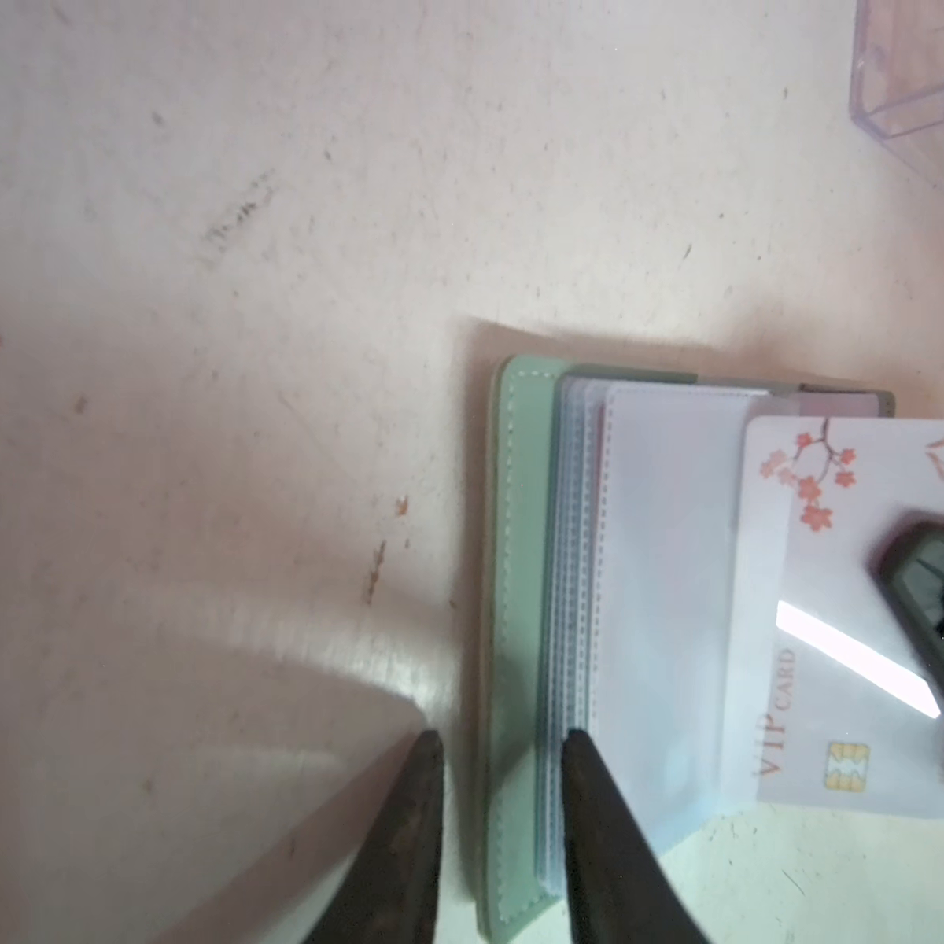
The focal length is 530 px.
> The sleeve located at 666,573 never gets reached by a sideways scan starting at the image centre if the scan goes which way, right or left?
Left
> Would the claim 'the sleeve located at 666,573 sits to the left of the card located at 838,588 from the camera's view' be a mistake?
No
